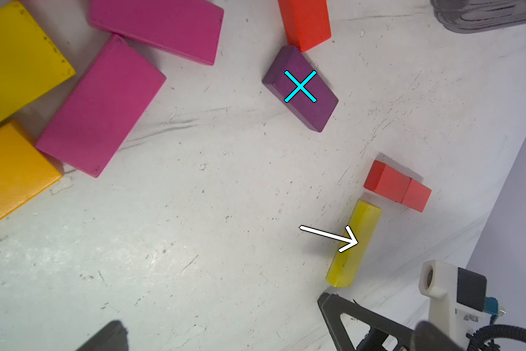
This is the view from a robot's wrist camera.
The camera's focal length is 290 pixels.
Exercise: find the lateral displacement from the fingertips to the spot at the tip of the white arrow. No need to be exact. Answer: 85 millimetres right, approximately.
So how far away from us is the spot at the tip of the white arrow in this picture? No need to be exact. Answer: Close to 297 millimetres.
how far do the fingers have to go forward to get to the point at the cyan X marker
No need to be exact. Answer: Roughly 140 millimetres ahead of the tips.
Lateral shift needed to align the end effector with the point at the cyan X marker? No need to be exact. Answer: Looks like 19 millimetres right.
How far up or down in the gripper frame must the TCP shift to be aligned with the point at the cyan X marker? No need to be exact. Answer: Approximately 50 millimetres up.
